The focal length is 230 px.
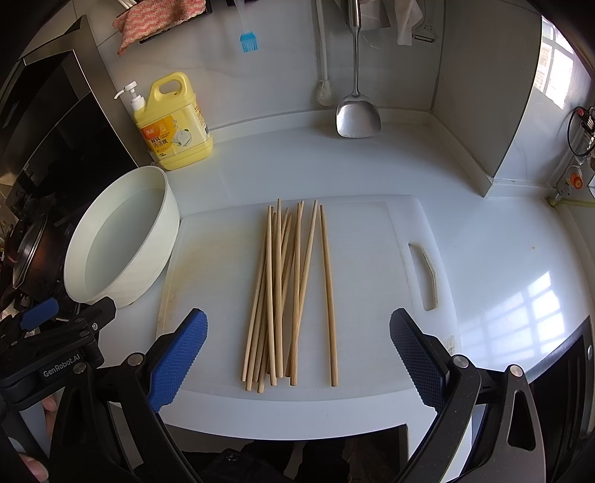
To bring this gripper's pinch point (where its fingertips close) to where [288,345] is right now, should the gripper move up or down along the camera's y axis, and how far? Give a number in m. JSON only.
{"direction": "down", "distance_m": 0.064}

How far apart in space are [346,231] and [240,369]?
0.219 m

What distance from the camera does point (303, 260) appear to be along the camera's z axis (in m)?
0.287

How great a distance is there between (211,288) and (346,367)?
19.2 cm

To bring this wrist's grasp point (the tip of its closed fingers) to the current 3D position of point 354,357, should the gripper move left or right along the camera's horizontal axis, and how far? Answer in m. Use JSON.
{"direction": "right", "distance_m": 0.058}

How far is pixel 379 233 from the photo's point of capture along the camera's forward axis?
29.7 cm

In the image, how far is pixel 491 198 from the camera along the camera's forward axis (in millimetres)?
323

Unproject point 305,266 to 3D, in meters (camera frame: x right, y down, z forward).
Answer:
(0.007, 0.016, 0.277)

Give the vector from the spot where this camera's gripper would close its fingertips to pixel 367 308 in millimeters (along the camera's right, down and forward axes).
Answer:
(78, 26, 120)

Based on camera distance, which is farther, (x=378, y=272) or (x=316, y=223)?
(x=316, y=223)

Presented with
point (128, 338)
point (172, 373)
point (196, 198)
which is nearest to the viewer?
point (172, 373)

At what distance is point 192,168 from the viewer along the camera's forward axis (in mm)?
445

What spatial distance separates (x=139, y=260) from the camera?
0.827 ft

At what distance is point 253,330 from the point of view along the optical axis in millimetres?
247

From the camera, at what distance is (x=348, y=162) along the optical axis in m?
0.389

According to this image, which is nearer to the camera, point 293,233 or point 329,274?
point 329,274

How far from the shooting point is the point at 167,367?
68 mm

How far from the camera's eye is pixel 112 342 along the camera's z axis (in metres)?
0.263

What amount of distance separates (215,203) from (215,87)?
27.5 cm

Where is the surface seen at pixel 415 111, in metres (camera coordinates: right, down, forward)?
(0.285, -0.348, 0.428)

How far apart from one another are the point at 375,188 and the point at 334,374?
0.284 meters

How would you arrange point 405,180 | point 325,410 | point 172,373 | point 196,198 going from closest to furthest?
point 172,373
point 325,410
point 405,180
point 196,198

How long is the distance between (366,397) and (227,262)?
0.791 feet

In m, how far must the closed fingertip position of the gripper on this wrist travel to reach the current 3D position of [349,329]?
0.132

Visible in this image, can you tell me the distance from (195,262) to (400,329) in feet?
0.953

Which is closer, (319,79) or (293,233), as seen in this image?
(293,233)

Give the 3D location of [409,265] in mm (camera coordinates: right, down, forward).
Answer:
(141, 15, 269)
